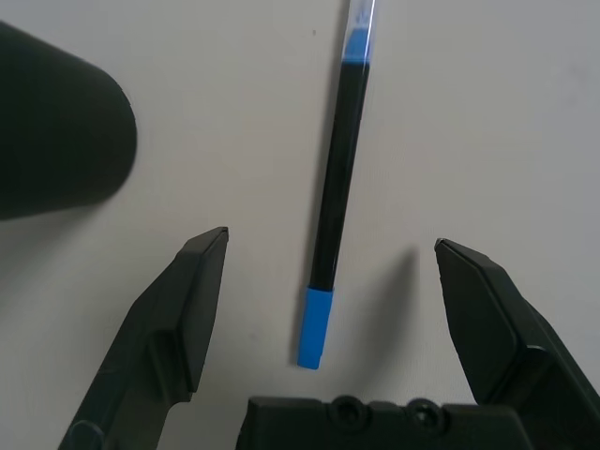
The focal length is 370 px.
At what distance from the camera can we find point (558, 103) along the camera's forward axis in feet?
0.411

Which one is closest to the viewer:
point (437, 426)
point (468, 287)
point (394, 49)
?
point (437, 426)

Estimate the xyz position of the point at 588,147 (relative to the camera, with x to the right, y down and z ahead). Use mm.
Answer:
(99, -27, 125)

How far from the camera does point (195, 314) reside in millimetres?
88

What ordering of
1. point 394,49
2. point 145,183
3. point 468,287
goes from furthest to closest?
point 145,183, point 394,49, point 468,287

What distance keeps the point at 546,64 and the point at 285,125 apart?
94 millimetres

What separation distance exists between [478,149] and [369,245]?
2.08 inches

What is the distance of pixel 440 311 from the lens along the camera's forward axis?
0.470ft

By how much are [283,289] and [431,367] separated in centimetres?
6.7

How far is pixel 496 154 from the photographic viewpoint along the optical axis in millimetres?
132

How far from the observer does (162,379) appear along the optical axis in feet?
0.260

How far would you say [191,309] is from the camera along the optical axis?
0.084m

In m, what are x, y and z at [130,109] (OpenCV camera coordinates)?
(-0.073, -0.051, 0.160)

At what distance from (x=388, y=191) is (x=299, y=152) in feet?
0.125

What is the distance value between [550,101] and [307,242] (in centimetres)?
10.0

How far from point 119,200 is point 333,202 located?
0.097 metres

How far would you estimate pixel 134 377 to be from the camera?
66 millimetres

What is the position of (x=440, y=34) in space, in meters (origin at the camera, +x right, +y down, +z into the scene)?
(0.051, -0.069, 0.130)

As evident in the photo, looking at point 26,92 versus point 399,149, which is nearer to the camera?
point 26,92

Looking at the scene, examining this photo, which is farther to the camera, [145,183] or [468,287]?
[145,183]

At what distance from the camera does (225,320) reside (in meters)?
0.164

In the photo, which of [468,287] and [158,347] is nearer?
[158,347]

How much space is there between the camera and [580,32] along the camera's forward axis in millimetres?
122
